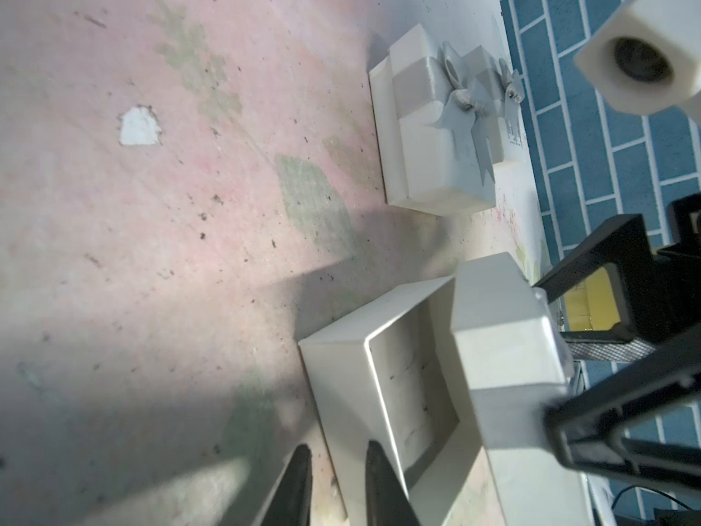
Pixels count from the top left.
In this image, the grey bow at pixel x=463, y=98 sits on the gripper's right.
Measured along the approach axis, the fingertips are short of the grey bow at pixel x=463, y=98 by 11 centimeters.
